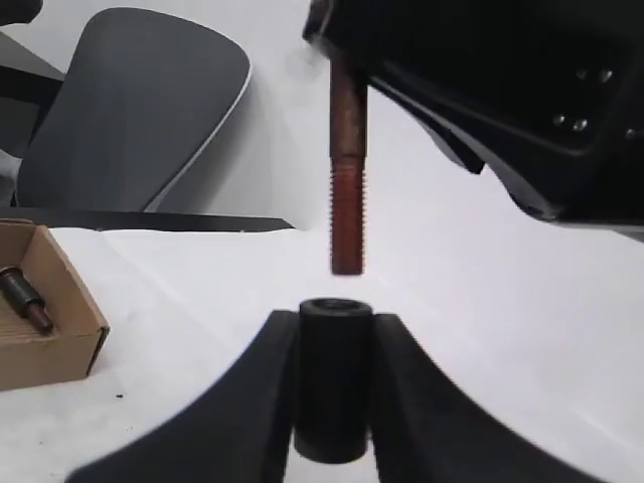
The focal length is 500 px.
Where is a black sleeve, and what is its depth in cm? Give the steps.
Position in the image: (333, 382)
Opposite edges: (331, 463), (337, 299)
Size in the image = √((337 − 331)² + (463 − 299)²) = 164 px
Physical size ≈ 3.5 cm
Depth = focal length × physical size ÷ size in the image = 500 × 3.5 ÷ 164 = 10.7 cm
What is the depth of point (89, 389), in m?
0.321
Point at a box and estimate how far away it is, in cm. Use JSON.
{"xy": [54, 357], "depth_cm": 31.0}
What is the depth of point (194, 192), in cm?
102.9
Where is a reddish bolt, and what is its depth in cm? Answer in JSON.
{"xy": [348, 190], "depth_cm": 11.8}
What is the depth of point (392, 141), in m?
0.779
